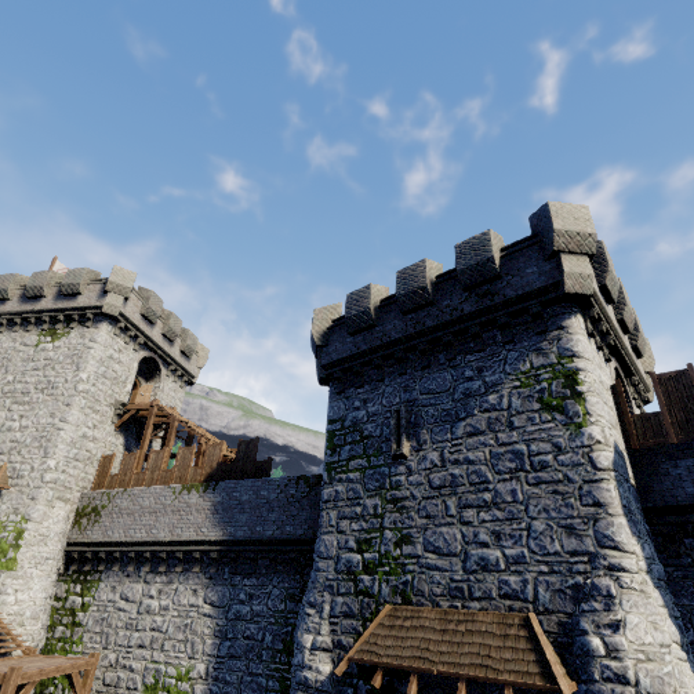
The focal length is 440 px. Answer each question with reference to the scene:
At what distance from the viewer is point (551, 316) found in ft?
42.8

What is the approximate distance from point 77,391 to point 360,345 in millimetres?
17584

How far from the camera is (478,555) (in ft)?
38.3

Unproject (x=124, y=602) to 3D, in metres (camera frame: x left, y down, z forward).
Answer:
(10.23, 11.85, 20.76)

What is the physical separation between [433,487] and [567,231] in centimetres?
873

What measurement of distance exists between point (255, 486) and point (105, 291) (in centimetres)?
1624

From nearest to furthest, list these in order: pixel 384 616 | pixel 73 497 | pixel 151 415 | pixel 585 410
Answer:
pixel 585 410
pixel 384 616
pixel 73 497
pixel 151 415

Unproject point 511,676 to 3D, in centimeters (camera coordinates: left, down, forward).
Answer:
(-360, 720, 937)

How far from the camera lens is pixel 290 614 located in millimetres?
17100

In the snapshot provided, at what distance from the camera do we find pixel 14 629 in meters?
19.3

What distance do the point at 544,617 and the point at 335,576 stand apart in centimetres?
670

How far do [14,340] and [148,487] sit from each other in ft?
45.3

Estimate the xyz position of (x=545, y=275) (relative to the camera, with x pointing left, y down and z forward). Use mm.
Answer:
(-6062, -2165, 13173)

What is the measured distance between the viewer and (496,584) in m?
11.1

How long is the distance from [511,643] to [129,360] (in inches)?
1056

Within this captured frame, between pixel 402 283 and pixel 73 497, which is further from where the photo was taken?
pixel 73 497

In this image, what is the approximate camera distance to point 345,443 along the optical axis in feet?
54.1

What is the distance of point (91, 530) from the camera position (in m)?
23.1

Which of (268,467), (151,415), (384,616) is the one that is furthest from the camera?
(151,415)

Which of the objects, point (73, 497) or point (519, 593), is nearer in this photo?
point (519, 593)

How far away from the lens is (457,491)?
12.8 meters

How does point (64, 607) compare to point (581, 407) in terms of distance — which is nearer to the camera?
point (581, 407)

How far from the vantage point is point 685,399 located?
39.6 ft
